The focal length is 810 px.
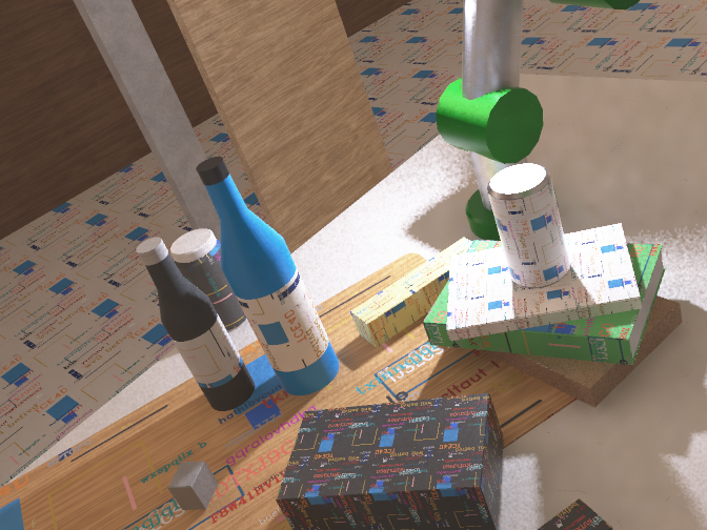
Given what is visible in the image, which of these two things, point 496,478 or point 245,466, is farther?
point 245,466

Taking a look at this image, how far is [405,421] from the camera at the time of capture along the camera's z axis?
784 millimetres

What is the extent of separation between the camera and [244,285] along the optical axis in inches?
34.80

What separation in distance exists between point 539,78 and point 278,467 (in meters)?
0.940

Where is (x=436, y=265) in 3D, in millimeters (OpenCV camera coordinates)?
(106, 1, 1030)

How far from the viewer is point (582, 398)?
2.661 ft

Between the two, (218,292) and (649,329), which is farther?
(218,292)

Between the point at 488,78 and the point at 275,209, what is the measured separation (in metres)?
1.558

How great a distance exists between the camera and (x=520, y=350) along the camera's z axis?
2.821 feet

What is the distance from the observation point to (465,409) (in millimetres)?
770

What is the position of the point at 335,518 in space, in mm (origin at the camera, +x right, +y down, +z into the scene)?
(-17, 238, 758)

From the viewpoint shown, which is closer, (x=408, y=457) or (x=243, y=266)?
(x=408, y=457)

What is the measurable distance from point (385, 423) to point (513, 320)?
0.173 m

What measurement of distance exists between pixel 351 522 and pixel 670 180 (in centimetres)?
65.4

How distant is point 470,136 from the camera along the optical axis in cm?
102.5

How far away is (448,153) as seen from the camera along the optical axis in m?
1.368

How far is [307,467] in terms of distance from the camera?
2.551ft
